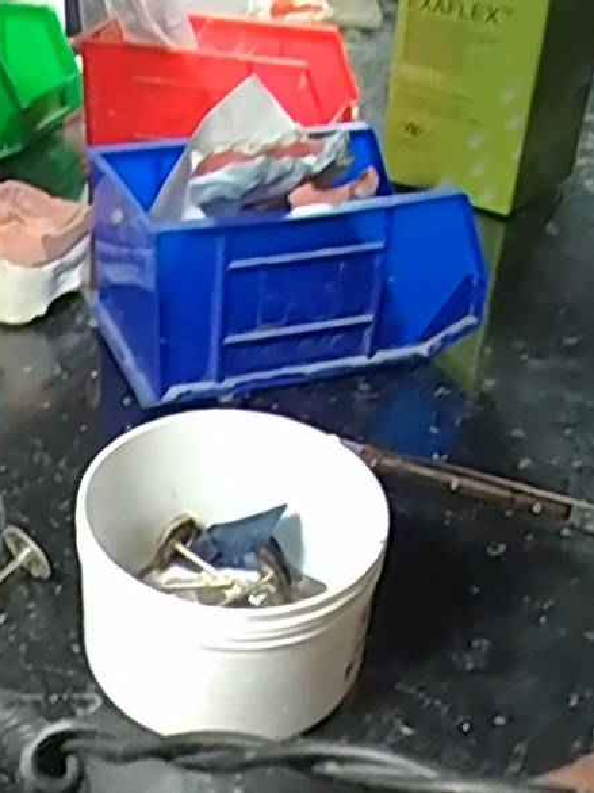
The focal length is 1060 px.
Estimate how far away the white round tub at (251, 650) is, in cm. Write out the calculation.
Opposite edges: (232, 410), (232, 732)
Physical size ≈ 10.2 cm
Apparent size = 732 - 410 = 322 px
Distance = focal length · physical size / apparent size = 1060 · 10.2 / 322 = 33.6 cm
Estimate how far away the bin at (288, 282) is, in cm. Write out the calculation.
Opposite edges: (89, 297), (486, 260)
Physical size ≈ 19.4 cm
Apparent size = √((486 - 89)² + (297 - 260)²) = 399 px
Distance = focal length · physical size / apparent size = 1060 · 19.4 / 399 = 51.5 cm
